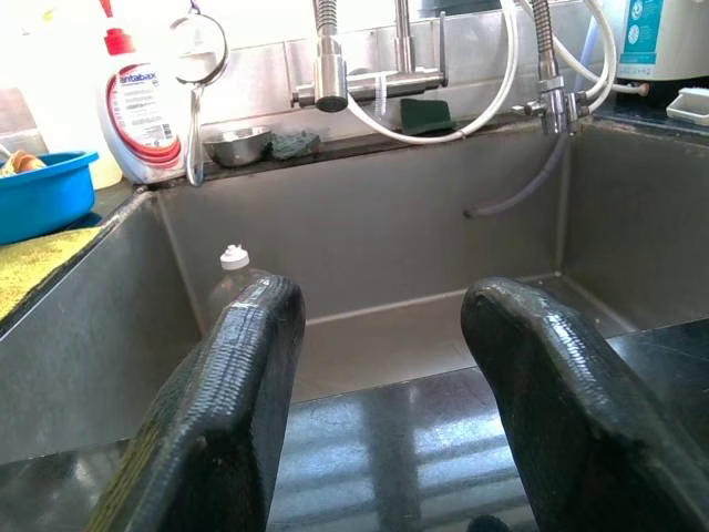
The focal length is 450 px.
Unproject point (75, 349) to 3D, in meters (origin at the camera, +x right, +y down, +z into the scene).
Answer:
(-0.186, 0.059, 0.297)

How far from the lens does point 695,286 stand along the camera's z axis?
40.9cm

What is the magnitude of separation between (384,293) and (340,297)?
2.38 inches

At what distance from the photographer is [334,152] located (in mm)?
535

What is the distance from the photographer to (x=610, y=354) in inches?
2.57

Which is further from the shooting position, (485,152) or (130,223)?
(485,152)

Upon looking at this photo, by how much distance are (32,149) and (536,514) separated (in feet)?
1.99

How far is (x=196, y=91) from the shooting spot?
50.2cm

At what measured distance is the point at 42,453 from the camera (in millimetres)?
243

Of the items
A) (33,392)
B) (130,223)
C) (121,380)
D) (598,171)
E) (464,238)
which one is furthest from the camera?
(464,238)

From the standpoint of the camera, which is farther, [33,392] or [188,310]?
[188,310]

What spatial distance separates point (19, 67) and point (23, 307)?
0.34 metres

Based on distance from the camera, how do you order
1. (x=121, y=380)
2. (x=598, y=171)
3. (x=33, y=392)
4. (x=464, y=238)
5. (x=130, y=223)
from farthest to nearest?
(x=464, y=238) → (x=598, y=171) → (x=130, y=223) → (x=121, y=380) → (x=33, y=392)

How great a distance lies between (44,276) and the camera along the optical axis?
289mm

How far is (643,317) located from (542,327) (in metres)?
0.50

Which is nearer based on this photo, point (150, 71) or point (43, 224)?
point (43, 224)

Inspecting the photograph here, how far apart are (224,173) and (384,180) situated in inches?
7.42

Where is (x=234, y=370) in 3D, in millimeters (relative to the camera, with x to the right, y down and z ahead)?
(-17, 15, 62)

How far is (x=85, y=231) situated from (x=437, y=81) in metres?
0.40

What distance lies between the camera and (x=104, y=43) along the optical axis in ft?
1.51

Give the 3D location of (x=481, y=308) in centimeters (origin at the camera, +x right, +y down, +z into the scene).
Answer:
(2.6, 1.0, 9.2)

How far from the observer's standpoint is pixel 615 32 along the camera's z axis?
1.794 feet

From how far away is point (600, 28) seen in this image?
1.470 ft
